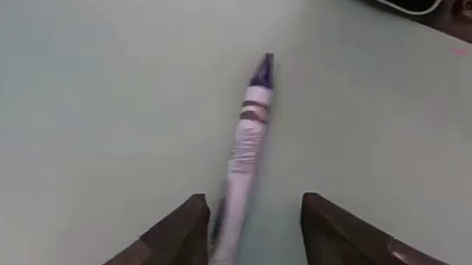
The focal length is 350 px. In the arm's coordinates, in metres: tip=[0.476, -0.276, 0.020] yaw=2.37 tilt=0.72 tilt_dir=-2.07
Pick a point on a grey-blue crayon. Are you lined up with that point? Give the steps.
Grey-blue crayon: pixel (240, 137)
Going straight down, the gripper lands at: (254, 211)
Gap right in the image ≈ -0.003 m
Gap up in the image ≈ 0.023 m
Image right, in the arm's axes = (cos(yaw), sin(yaw)) = (cos(2.37), sin(2.37)) = (-0.717, 0.697)
Image up, in the arm's axes = (-sin(yaw), cos(yaw)) = (-0.697, -0.717)
Move = gap right × image right + gap up × image up = -0.003 × (-0.717, 0.697) + 0.023 × (-0.697, -0.717) = (-0.014, -0.019) m
Target = tip + move = (0.476, -0.276) + (-0.014, -0.019) = (0.462, -0.295) m
Length of the move = √((-0.014)² + (-0.019)²) = 0.024 m
Lined up (within 0.02 m)? 0.024 ≥ 0.02, so no
